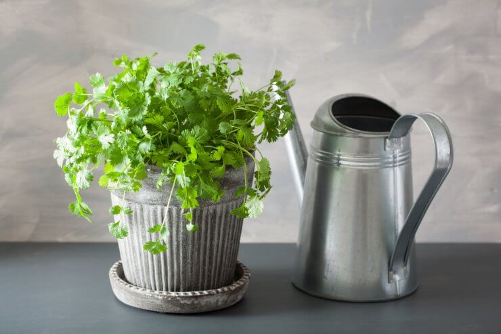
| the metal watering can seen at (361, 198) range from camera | 1066 mm. |
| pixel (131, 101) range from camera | 959 mm. |
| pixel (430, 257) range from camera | 1250 mm. |
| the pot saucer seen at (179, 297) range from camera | 1013 mm. |
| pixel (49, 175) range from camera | 1314 mm. |
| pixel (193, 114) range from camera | 966 mm. |
